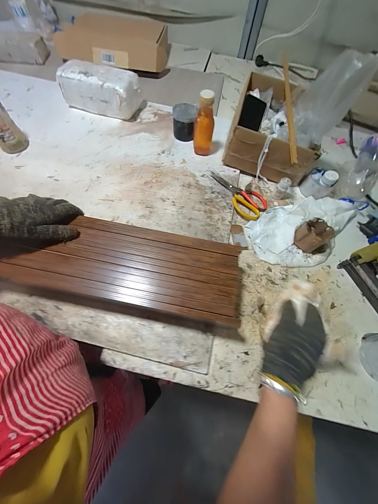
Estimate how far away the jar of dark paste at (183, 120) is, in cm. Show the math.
Edges: (186, 103), (179, 141)
True size across the view ≈ 12.7 cm
Size in pixels = √((186 − 179)² + (141 − 103)²) = 39 px
Focal length ≈ 190 px
Distance = focal length × true size / size in pixels = 190 × 12.7 / 39 = 61.9 cm
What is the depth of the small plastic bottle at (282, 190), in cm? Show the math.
Edges: (283, 177), (283, 199)
True size across the view ≈ 6.4 cm
Size in pixels = 199 − 177 = 22 px
Distance = focal length × true size / size in pixels = 190 × 6.4 / 22 = 55.3 cm
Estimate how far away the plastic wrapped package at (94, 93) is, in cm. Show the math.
Edges: (56, 79), (142, 98)
True size across the view ≈ 30.1 cm
Size in pixels = √((142 − 56)² + (98 − 79)²) = 88 px
Distance = focal length × true size / size in pixels = 190 × 30.1 / 88 = 65.0 cm
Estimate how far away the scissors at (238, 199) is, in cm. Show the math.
Edges: (209, 171), (257, 219)
True size across the view ≈ 20.0 cm
Size in pixels = √((257 − 209)² + (219 − 171)²) = 68 px
Distance = focal length × true size / size in pixels = 190 × 20.0 / 68 = 55.9 cm
